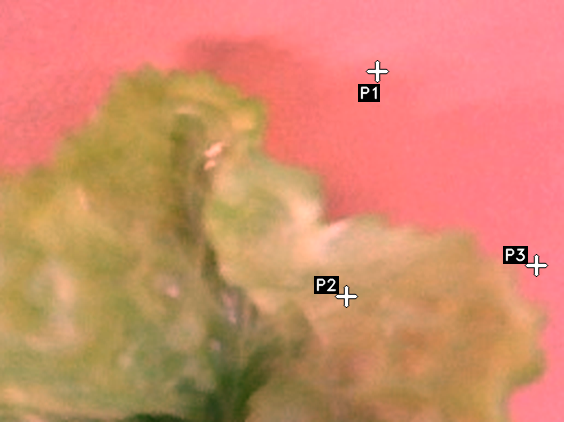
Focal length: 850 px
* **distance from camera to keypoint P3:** 13.6 cm.
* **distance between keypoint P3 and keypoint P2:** 4.0 cm.
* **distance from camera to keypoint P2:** 11.4 cm.
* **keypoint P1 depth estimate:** 11.4 cm.
